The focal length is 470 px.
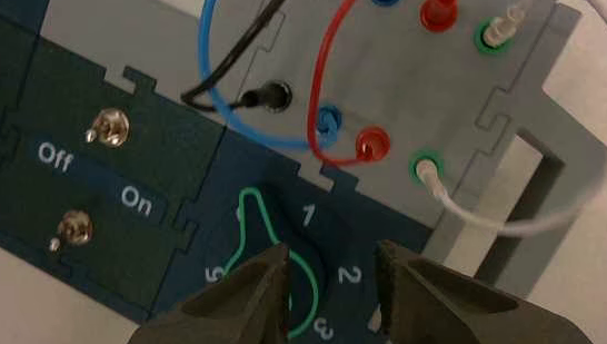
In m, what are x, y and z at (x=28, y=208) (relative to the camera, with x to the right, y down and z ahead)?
(-0.135, 0.018, 0.233)

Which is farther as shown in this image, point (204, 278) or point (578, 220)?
point (578, 220)

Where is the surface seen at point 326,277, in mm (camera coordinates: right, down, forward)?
(10, 46, 204)

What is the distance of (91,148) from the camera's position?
22.0cm

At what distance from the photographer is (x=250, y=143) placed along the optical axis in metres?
0.205

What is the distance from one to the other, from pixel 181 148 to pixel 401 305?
0.132 meters

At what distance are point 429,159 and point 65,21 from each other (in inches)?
6.76

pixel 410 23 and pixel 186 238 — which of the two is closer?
pixel 410 23

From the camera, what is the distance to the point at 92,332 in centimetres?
34.1

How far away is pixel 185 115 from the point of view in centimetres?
20.9

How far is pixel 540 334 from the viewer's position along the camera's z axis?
0.256 feet

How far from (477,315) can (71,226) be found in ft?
0.644

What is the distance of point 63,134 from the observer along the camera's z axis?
0.729 feet

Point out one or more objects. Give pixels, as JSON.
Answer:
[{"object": "green knob", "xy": [299, 286]}, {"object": "black wire", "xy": [259, 23]}, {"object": "red wire", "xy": [319, 74]}, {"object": "blue wire", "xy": [205, 35]}]

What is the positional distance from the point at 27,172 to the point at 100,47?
73 mm

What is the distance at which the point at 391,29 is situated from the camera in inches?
7.37

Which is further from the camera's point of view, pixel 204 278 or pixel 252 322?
pixel 204 278

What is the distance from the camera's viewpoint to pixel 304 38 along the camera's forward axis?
0.194 meters
